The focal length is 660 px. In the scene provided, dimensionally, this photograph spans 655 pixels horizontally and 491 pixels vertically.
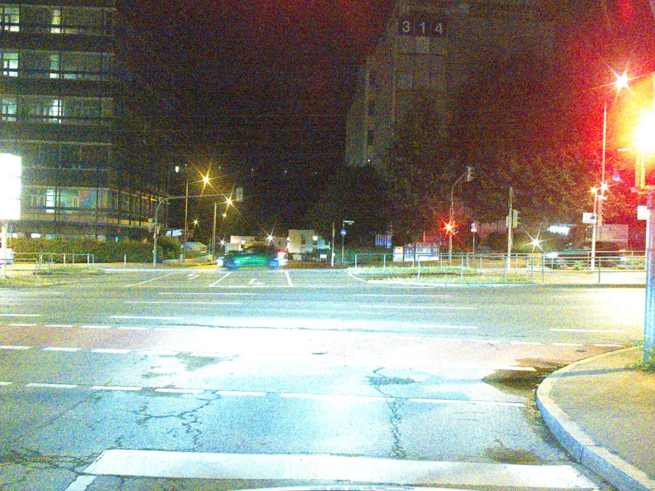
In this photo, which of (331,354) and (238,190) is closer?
(331,354)

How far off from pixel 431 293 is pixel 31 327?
12297mm

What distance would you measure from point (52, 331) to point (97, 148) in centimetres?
5107

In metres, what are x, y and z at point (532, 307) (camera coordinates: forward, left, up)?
(17.28, -5.35, -1.53)

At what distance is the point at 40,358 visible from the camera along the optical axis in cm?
872

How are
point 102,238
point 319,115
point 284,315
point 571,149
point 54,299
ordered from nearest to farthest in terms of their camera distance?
point 284,315 → point 54,299 → point 319,115 → point 571,149 → point 102,238

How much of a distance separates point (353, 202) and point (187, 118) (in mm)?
31399

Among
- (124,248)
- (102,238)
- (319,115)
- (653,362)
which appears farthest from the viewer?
(102,238)

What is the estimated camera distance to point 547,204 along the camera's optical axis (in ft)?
173

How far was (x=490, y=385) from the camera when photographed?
781cm

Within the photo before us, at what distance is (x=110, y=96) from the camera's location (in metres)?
59.0

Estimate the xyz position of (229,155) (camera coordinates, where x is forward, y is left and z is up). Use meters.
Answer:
(31.26, 4.64, 4.06)

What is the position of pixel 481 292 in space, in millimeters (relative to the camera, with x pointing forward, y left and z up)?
(20911, -4871, -1421)

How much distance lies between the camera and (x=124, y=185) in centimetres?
6321

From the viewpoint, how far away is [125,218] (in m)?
63.9

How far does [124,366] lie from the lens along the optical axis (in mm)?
8265

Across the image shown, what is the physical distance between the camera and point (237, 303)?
55.9 ft

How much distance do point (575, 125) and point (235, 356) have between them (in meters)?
46.8

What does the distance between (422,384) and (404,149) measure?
48.0 meters

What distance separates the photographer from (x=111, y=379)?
7.46 meters

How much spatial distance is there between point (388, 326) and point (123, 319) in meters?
5.34

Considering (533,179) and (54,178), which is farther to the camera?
(54,178)
